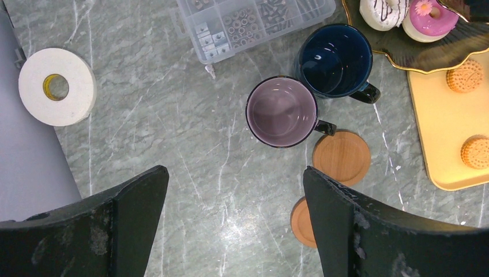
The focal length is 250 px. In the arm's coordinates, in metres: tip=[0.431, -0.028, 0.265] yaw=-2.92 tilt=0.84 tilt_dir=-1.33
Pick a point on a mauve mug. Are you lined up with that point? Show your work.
Mauve mug: at (282, 121)
Spot straight below the gripper: (244, 143)
Offset right in the image ≈ 0.059 m
Offset up in the image ≈ 0.035 m
Image right, in the arm's axes = (cos(yaw), sin(yaw)) = (cos(-2.92), sin(-2.92)) = (-0.976, -0.220)
Image up, in the arm's axes = (-sin(yaw), cos(yaw)) = (0.220, -0.976)
Move = offset right · image right + offset up · image up = 0.059 · (-0.976, -0.220) + 0.035 · (0.220, -0.976) = (-0.050, -0.047) m
Target = tip + move = (0.431, -0.028) + (-0.050, -0.047) = (0.381, -0.075) m
Distance to move = √((-0.050)² + (-0.047)²) = 0.069 m
Lined up (within 0.02 m)? 0.069 ≥ 0.02, so no
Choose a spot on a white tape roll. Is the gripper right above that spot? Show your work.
White tape roll: at (60, 112)
Spot straight below the gripper: (244, 143)
Offset right in the image ≈ -0.295 m
Offset up in the image ≈ 0.048 m
Image right, in the arm's axes = (cos(yaw), sin(yaw)) = (cos(-2.92), sin(-2.92)) = (-0.976, -0.220)
Image up, in the arm's axes = (-sin(yaw), cos(yaw)) = (0.220, -0.976)
Move = offset right · image right + offset up · image up = -0.295 · (-0.976, -0.220) + 0.048 · (0.220, -0.976) = (0.298, 0.018) m
Target = tip + move = (0.431, -0.028) + (0.298, 0.018) = (0.729, -0.010) m
Distance to move = √(0.298² + 0.018²) = 0.299 m
Lined up (within 0.02 m)? 0.299 ≥ 0.02, so no
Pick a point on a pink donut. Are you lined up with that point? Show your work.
Pink donut: at (433, 27)
Spot straight below the gripper: (244, 143)
Offset right in the image ≈ 0.259 m
Offset up in the image ≈ 0.164 m
Image right, in the arm's axes = (cos(yaw), sin(yaw)) = (cos(-2.92), sin(-2.92)) = (-0.976, -0.220)
Image up, in the arm's axes = (-sin(yaw), cos(yaw)) = (0.220, -0.976)
Move = offset right · image right + offset up · image up = 0.259 · (-0.976, -0.220) + 0.164 · (0.220, -0.976) = (-0.217, -0.217) m
Target = tip + move = (0.431, -0.028) + (-0.217, -0.217) = (0.214, -0.245) m
Distance to move = √((-0.217)² + (-0.217)²) = 0.307 m
Lined up (within 0.02 m)? 0.307 ≥ 0.02, so no
